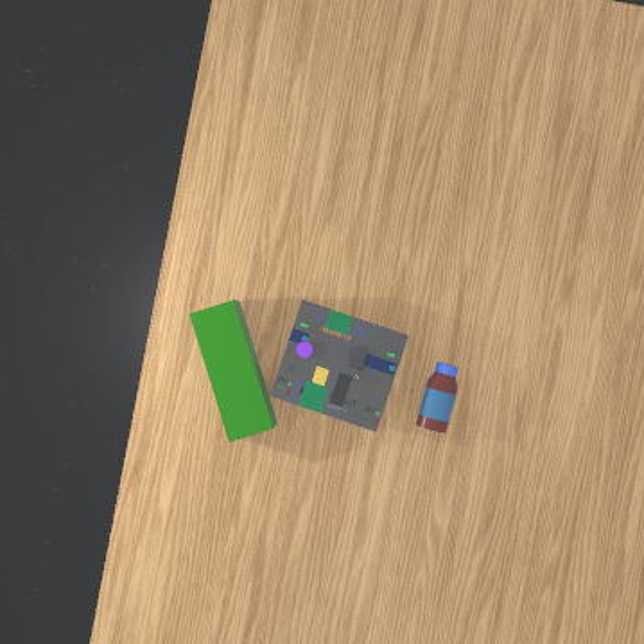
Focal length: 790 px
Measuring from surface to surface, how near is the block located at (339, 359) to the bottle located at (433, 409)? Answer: 1.8 inches
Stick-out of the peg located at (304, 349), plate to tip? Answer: 0.3 inches
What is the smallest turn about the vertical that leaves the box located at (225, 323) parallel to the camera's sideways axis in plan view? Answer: 73 deg
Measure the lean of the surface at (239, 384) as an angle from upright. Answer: 90 deg
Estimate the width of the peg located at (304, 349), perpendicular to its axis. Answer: 0.8 inches
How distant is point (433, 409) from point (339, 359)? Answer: 5.6 inches
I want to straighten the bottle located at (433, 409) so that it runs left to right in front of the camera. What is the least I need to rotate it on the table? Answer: 75 deg
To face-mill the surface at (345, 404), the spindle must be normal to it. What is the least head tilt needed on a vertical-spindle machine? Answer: 0 deg
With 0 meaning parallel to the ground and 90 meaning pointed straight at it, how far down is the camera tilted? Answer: 88 deg
